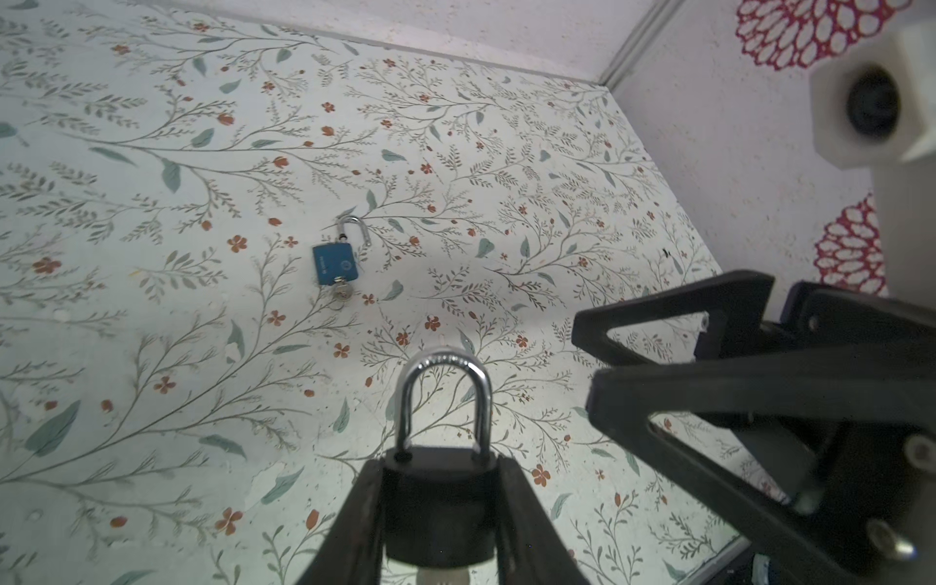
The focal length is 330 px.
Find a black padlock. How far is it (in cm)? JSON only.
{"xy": [440, 482], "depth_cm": 7.9}
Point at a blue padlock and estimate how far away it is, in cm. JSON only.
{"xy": [336, 269], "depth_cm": 31.4}
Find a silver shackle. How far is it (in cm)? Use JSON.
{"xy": [456, 360], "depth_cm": 8.9}
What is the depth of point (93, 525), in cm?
20.3
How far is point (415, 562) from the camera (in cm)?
7.9
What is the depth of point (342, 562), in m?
0.061
